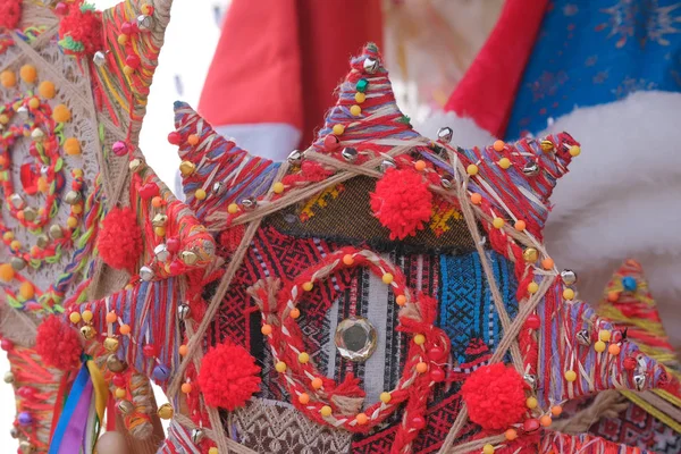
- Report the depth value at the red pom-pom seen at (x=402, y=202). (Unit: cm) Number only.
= 67.8
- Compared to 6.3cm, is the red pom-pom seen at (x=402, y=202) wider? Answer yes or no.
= no
